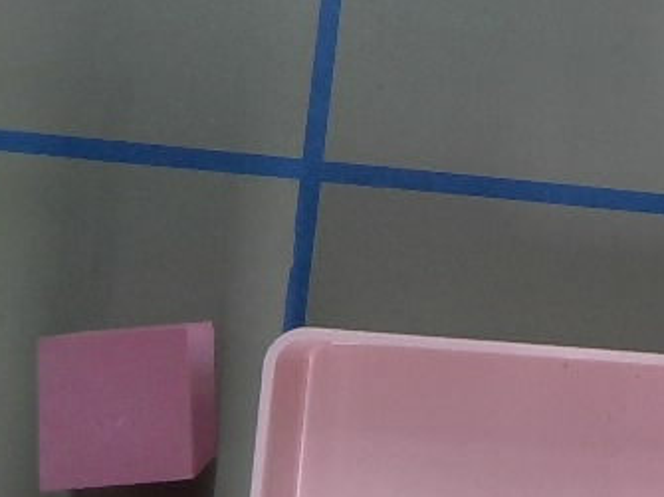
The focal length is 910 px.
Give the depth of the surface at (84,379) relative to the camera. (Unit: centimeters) 38.0 cm.
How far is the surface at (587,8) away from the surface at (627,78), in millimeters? 40 mm.
